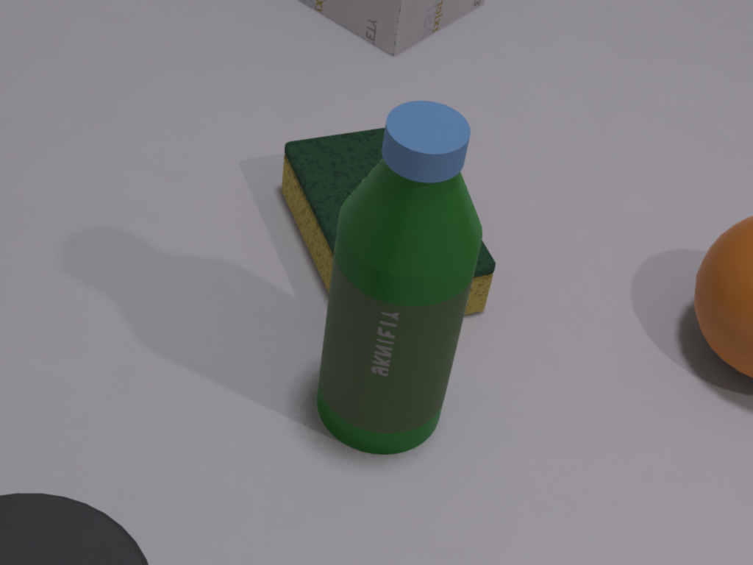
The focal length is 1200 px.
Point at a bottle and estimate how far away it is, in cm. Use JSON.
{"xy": [400, 285], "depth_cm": 44.1}
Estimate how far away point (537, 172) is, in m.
0.659
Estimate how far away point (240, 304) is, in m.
0.566
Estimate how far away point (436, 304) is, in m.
0.451
